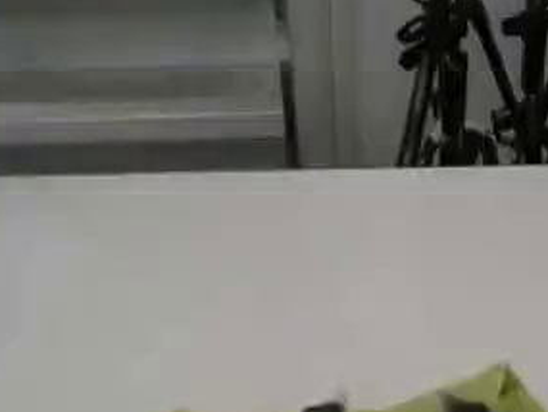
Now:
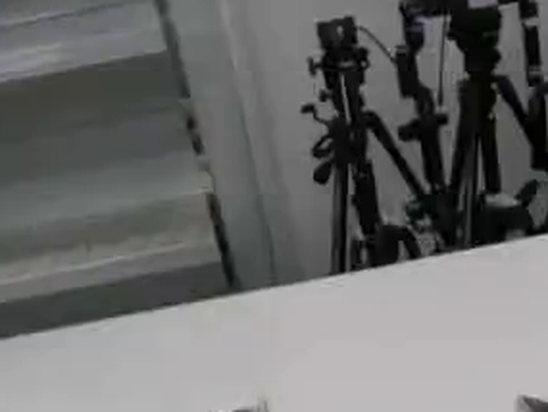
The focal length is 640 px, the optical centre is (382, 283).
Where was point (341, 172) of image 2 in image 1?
[429, 60]
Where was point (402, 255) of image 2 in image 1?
[481, 165]
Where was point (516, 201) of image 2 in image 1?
out of view
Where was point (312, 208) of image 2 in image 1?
[385, 100]
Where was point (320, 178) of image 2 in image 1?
[405, 63]
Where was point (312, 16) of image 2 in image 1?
out of view
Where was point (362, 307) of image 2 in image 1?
[451, 209]
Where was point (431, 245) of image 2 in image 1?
[512, 161]
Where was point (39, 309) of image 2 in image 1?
[85, 158]
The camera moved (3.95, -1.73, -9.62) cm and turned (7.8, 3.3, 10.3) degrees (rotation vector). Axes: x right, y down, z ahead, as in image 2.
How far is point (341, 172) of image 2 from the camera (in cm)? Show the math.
Match in image 1: (429, 60)
Lens distortion: small
With the camera's turn undone = (429, 60) rotated by (-7.8, -3.3, -10.3) degrees = (360, 152)
Disparity in y = 152 - 172 = -20 px
Pixels from centre = 152 - 283 = -131 px
Depth = (focal length * move down - pixels from centre * move ahead) / disparity = (640 * (-1.73) - (-131) * (-9.62)) / (-20) = (-1107.2 - 1260.22) / (-20) = -2367.42 / (-20) = 118.4 cm
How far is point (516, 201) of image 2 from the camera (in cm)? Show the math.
Match in image 1: out of view, so can't triangulate
Depth: about 134.4 cm
